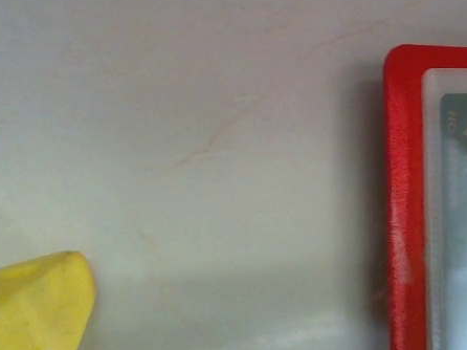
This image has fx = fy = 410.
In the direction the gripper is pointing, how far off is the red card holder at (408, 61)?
3.0 centimetres

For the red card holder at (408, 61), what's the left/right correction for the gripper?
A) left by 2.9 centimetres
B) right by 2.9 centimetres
B

